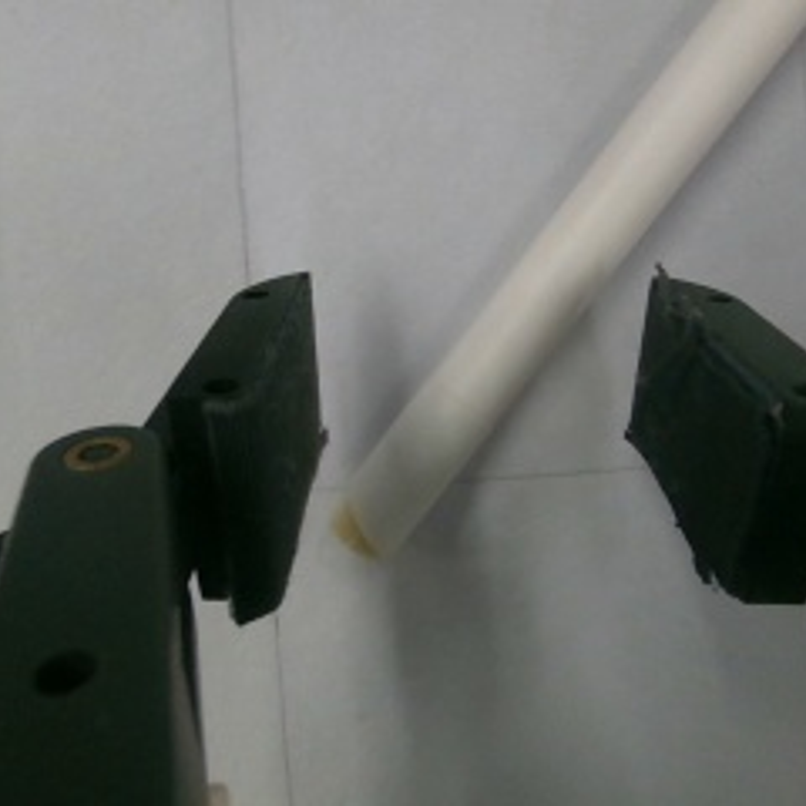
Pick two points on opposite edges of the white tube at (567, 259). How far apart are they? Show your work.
True span ≈ 1.2 cm
Edges: (539, 237), (599, 284)
Span in the image = √((599 - 539)² + (284 - 237)²) = 76 px
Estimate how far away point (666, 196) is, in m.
0.11
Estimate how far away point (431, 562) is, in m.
0.12
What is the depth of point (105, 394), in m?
0.13
